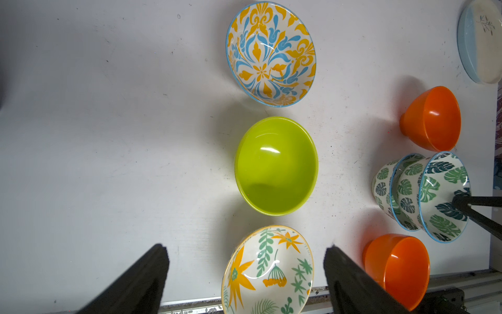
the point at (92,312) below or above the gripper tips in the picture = below
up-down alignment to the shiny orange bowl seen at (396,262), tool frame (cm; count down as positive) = 22.0
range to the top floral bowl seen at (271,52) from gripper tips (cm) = 25.6
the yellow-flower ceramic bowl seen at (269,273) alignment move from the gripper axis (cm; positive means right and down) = (3.1, 17.7)
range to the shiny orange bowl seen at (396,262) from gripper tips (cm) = 37.4
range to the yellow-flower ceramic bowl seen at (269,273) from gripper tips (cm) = 20.3
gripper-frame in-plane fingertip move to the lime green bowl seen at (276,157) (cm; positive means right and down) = (4.0, 3.3)
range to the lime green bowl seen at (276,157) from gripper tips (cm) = 17.3
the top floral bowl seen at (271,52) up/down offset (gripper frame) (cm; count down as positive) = -9.5
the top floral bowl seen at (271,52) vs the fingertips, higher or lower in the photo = higher
